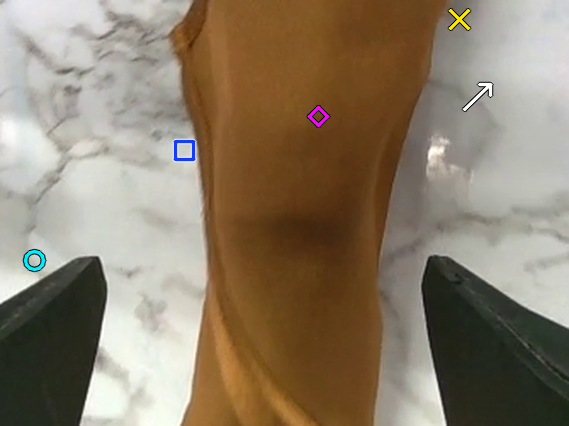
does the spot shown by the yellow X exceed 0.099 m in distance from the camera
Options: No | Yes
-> Yes
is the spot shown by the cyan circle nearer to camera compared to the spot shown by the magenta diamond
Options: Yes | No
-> No
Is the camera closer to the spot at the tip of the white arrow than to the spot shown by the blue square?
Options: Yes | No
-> Yes
